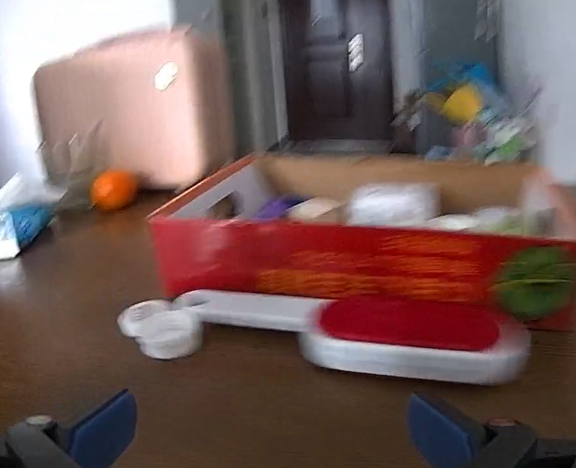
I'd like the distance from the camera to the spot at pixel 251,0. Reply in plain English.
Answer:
Roughly 3.992 metres.
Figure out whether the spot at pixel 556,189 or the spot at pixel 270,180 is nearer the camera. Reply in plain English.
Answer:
The spot at pixel 556,189 is nearer the lens.
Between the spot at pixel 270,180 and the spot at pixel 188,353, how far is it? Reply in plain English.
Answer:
Best guess: 0.289 metres.
